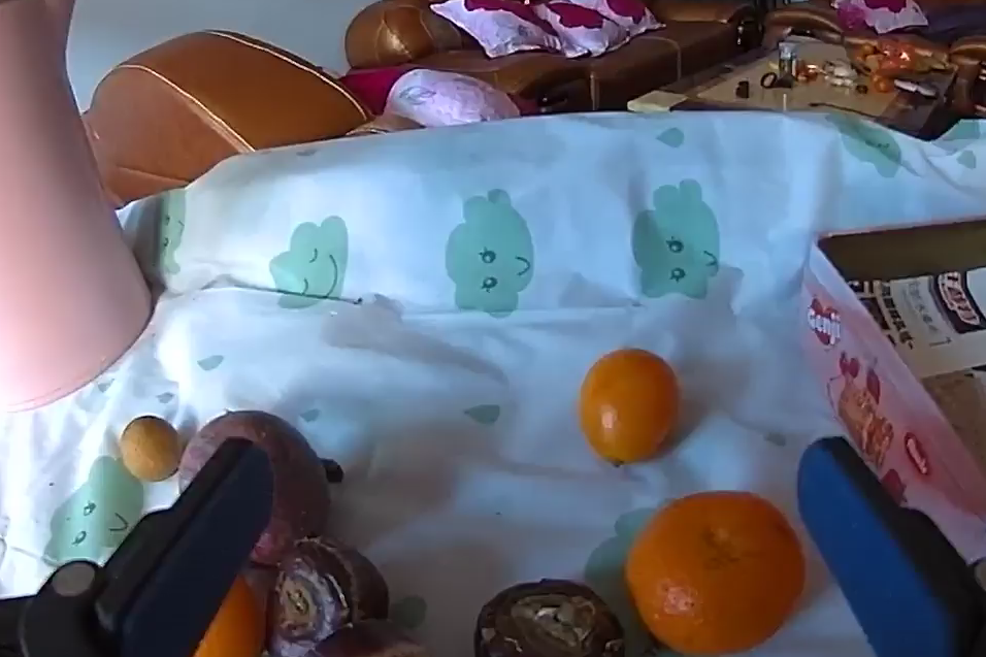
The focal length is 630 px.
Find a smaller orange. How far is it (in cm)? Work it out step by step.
Pixel: (629, 393)
Opposite edges: (628, 349), (628, 462)
Size in the image = 462 - 349 = 113 px
Physical size ≈ 3.9 cm
Distance from the camera = focal length * physical size / size in the image = 630 * 3.9 / 113 = 21.7 cm
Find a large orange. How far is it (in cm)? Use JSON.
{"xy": [715, 569], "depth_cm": 13.4}
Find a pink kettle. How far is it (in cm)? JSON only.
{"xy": [62, 295], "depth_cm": 26.0}
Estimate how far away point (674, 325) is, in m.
0.263
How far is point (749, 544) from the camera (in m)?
0.137
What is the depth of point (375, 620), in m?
0.137
